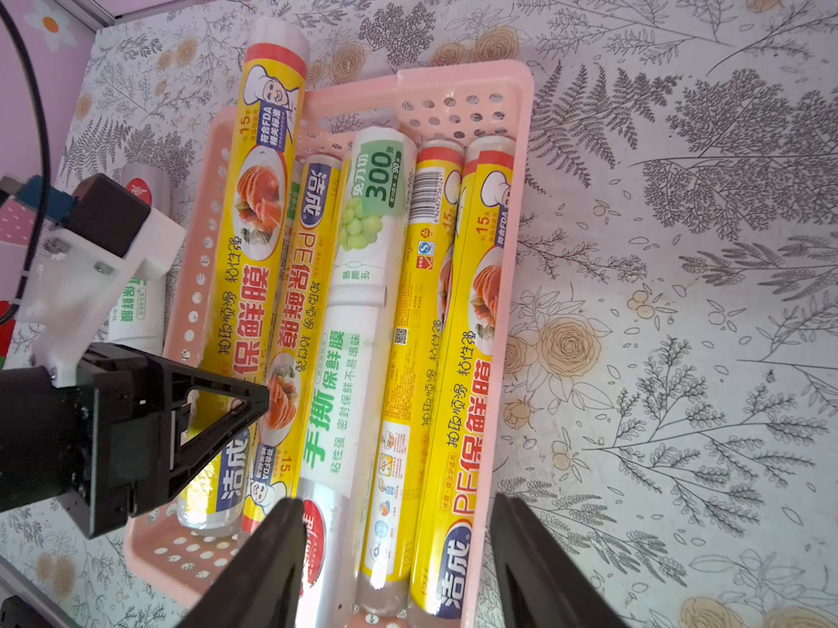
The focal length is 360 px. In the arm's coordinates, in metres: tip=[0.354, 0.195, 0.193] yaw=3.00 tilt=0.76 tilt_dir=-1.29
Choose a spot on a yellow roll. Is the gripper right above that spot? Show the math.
Yellow roll: at (265, 167)
Going straight down, the gripper lands at: (481, 454)
Offset right in the picture ≈ -0.127 m
Offset up in the picture ≈ 0.176 m
Picture right, in the arm's axes = (cos(yaw), sin(yaw)) = (cos(3.00), sin(3.00)) = (-0.990, 0.141)
Picture up, in the arm's axes = (-sin(yaw), cos(yaw)) = (-0.141, -0.990)
Move = offset right × picture right + offset up × picture up = -0.127 × (-0.990, 0.141) + 0.176 × (-0.141, -0.990) = (0.101, -0.192) m
New position = tip + move = (0.354, 0.195) + (0.101, -0.192) = (0.455, 0.003) m
Distance to move = √(0.101² + (-0.192)²) = 0.217 m
Lined up (within 0.02 m)? 0.217 ≥ 0.02, so no
